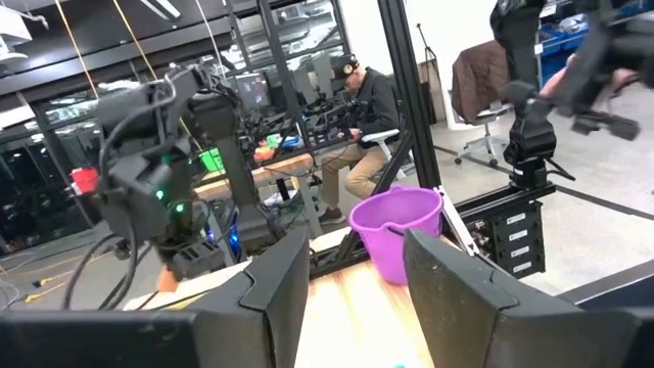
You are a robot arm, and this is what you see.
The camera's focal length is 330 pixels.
Prompt: What's the distance between point (433, 52) and the table @ (347, 315)? Measure in feet.
Response: 12.3

Prompt: closer one? point (32, 67) / point (351, 118)
Response: point (351, 118)

Prompt: Which one is closer to the lens, the table @ (347, 315) or point (433, 52), in this image?
Response: table @ (347, 315)

Prompt: Need to know the nearer one: point (246, 205) or point (406, 249).
Response: point (406, 249)

Prompt: If you measured straight from point (32, 67) to point (406, 249) with a ruler, what would you get? Measure in feet.
Response: 17.8

